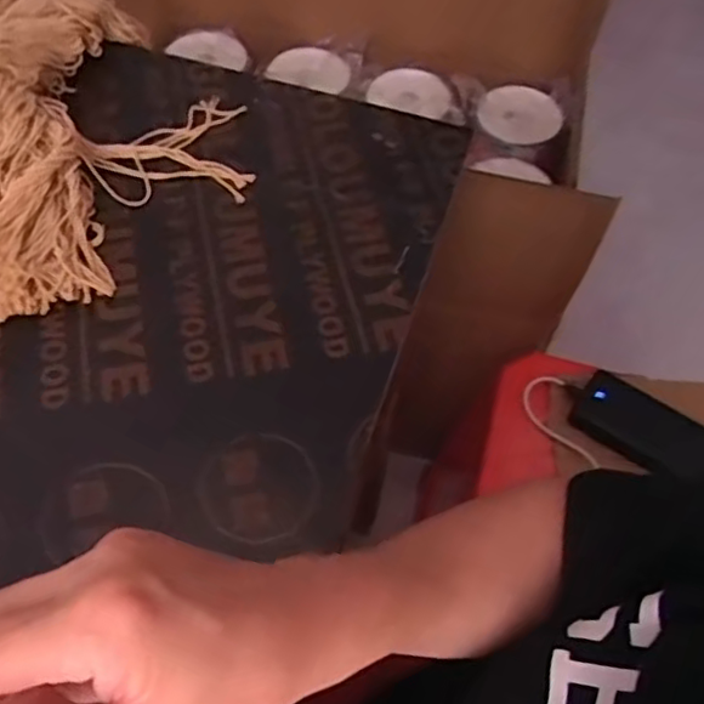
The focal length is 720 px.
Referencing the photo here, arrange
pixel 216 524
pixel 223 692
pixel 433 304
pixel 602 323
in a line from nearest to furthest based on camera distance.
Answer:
pixel 223 692
pixel 216 524
pixel 433 304
pixel 602 323

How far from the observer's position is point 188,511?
14.89 inches

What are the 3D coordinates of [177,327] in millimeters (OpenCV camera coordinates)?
(-106, -15, 442)

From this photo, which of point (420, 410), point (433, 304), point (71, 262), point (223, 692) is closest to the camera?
point (223, 692)

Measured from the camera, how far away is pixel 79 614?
0.211 meters

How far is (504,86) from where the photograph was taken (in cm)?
109.4

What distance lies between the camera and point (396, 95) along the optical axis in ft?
3.735

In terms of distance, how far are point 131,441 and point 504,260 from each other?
0.504 metres

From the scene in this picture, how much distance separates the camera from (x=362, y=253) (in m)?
0.476

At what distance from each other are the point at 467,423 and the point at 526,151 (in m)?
0.402

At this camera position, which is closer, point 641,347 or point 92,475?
point 92,475

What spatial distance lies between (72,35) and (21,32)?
1.48 inches

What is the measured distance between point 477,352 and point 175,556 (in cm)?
73.4

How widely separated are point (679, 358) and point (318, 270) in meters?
1.828

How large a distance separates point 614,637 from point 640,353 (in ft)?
6.071

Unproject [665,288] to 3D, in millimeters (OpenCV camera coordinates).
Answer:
(839, -170, 1924)

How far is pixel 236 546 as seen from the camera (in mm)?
370

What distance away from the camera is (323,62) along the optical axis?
1125 millimetres

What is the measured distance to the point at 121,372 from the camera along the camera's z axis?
1.391 feet

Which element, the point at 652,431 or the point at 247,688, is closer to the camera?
the point at 247,688

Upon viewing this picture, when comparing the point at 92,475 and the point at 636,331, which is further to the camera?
the point at 636,331

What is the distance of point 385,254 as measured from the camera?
0.475 metres

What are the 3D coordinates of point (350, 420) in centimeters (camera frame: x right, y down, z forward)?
(-0.2, 6.6, 69.1)
